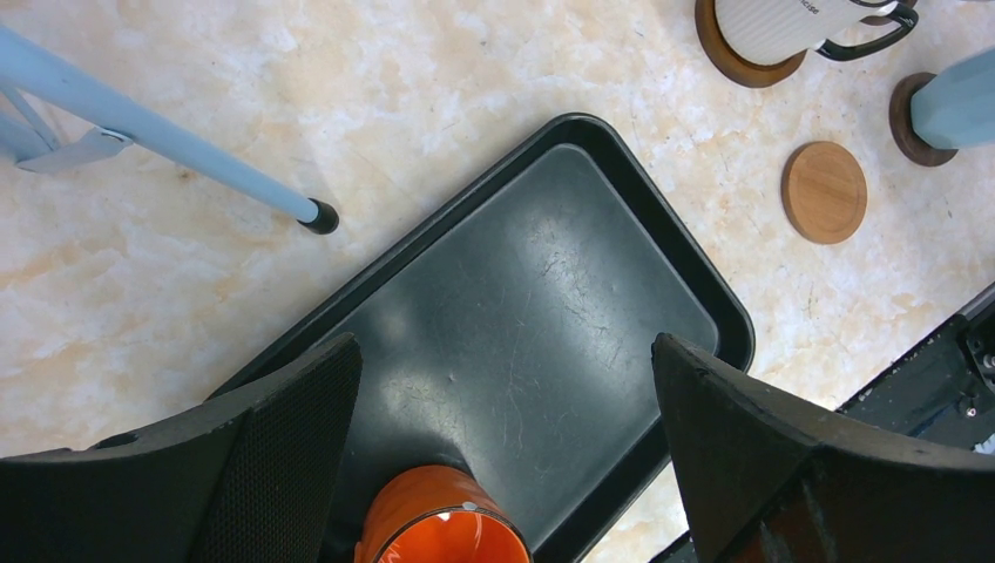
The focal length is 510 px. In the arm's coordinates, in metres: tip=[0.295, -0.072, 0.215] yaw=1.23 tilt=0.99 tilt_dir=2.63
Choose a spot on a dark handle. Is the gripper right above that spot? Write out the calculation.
Dark handle: pixel (854, 53)
Spot straight below the gripper: (430, 338)
Gap right in the image ≈ 0.317 m
Gap up in the image ≈ 0.222 m
Image right, in the arm's axes = (cos(yaw), sin(yaw)) = (cos(1.23), sin(1.23)) = (0.334, 0.942)
Image up, in the arm's axes = (-sin(yaw), cos(yaw)) = (-0.942, 0.334)
Move = gap right × image right + gap up × image up = 0.317 × (0.334, 0.942) + 0.222 × (-0.942, 0.334) = (-0.103, 0.373) m
New position = tip + move = (0.295, -0.072) + (-0.103, 0.373) = (0.192, 0.301) m
Distance to move = √((-0.103)² + 0.373²) = 0.387 m
Lined up (within 0.02 m)? 0.387 ≥ 0.02, so no
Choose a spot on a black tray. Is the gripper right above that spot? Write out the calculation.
Black tray: pixel (506, 313)
Spot straight below the gripper: (430, 338)
Gap right in the image ≈ 0.053 m
Gap up in the image ≈ 0.016 m
Image right, in the arm's axes = (cos(yaw), sin(yaw)) = (cos(1.23), sin(1.23)) = (0.334, 0.942)
Image up, in the arm's axes = (-sin(yaw), cos(yaw)) = (-0.942, 0.334)
Move = gap right × image right + gap up × image up = 0.053 × (0.334, 0.942) + 0.016 × (-0.942, 0.334) = (0.003, 0.055) m
New position = tip + move = (0.295, -0.072) + (0.003, 0.055) = (0.298, -0.017) m
Distance to move = √(0.003² + 0.055²) = 0.055 m
Lined up (within 0.02 m)? 0.055 ≥ 0.02, so no
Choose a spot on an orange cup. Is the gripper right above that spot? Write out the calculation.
Orange cup: pixel (465, 524)
Spot straight below the gripper: (430, 338)
Gap right in the image ≈ 0.025 m
Gap up in the image ≈ -0.124 m
Image right, in the arm's axes = (cos(yaw), sin(yaw)) = (cos(1.23), sin(1.23)) = (0.334, 0.942)
Image up, in the arm's axes = (-sin(yaw), cos(yaw)) = (-0.942, 0.334)
Move = gap right × image right + gap up × image up = 0.025 × (0.334, 0.942) + (-0.124) × (-0.942, 0.334) = (0.125, -0.018) m
New position = tip + move = (0.295, -0.072) + (0.125, -0.018) = (0.420, -0.090) m
Distance to move = √(0.125² + (-0.018)²) = 0.126 m
Lined up (within 0.02 m)? 0.126 ≥ 0.02, so no
